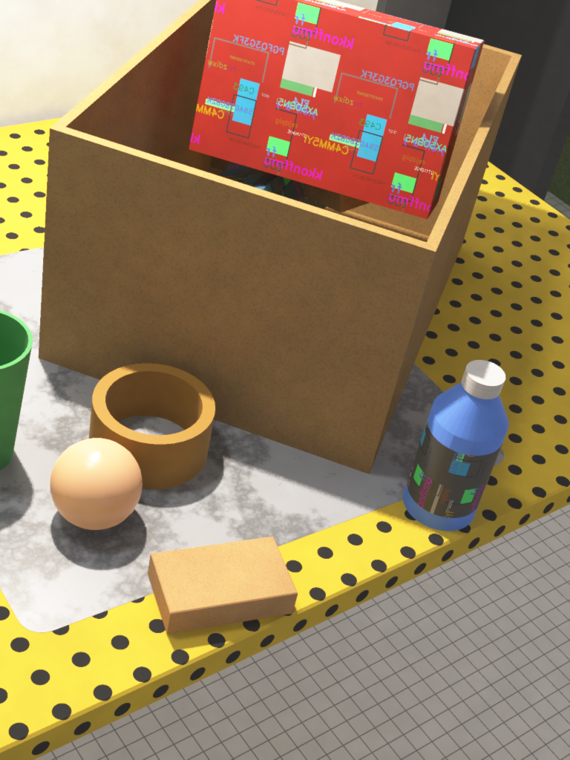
1. how far apart the ball at (96, 484) and the spot at (510, 42)
Give it in inches.
75.5 in
2. In terms of distance from the camera, by what margin does the spot at (510, 42) exceed the ball at (96, 484) (inches)?
64.7 in
3. From this vantage point, how far off is the box at (221, 584) (inches)?
32.3 in
4. how far is it the spot at (17, 293) to the box at (221, 584)
Give it in inches.
15.5 in
5. Which of the spot at (48, 305) and the spot at (408, 645) is the camera farther from?
The spot at (408, 645)
6. Is the camera closer to the spot at (17, 293) than to the spot at (386, 725)?
Yes
7. Report the point-to-point distance between the spot at (408, 645) and the spot at (48, 305). Give it in inches.
44.7 in
